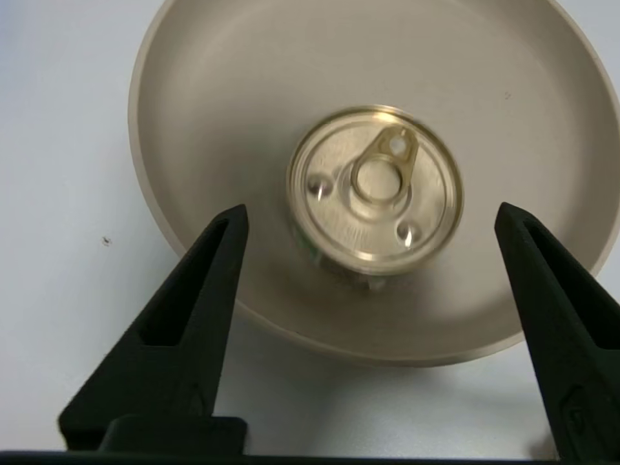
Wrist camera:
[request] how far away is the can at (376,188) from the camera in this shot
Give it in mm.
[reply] about 164 mm
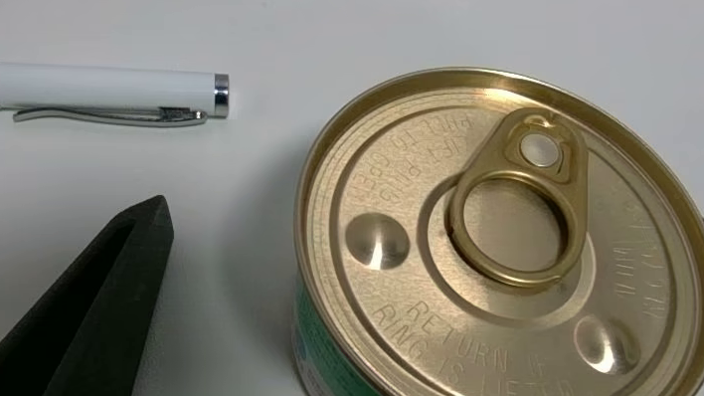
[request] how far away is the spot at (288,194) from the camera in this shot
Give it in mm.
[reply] about 137 mm
